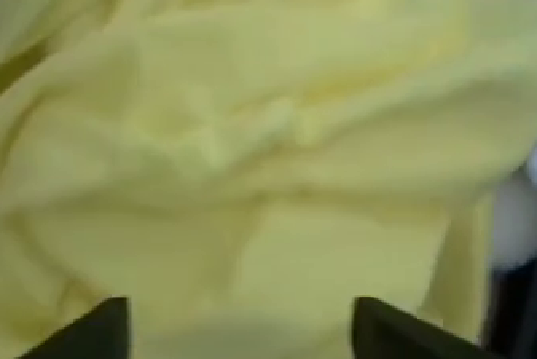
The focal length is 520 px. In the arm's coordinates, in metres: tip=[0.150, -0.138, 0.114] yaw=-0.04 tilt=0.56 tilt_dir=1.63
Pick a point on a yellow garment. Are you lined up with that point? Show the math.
Yellow garment: at (257, 104)
Spot straight below the gripper: (239, 319)
Gap right in the picture ≈ 0.006 m
Gap up in the picture ≈ 0.064 m
Picture right, in the arm's axes = (cos(yaw), sin(yaw)) = (cos(-0.04), sin(-0.04)) = (0.999, -0.040)
Picture up, in the arm's axes = (-sin(yaw), cos(yaw)) = (0.040, 0.999)
Move = gap right · picture right + gap up · picture up = 0.006 · (0.999, -0.040) + 0.064 · (0.040, 0.999) = (0.009, 0.064) m
Goal = tip + move = (0.150, -0.138) + (0.009, 0.064) = (0.159, -0.074) m
Length of the move = √(0.009² + 0.064²) = 0.065 m
Lined up (within 0.02 m)? 0.065 ≥ 0.02, so no
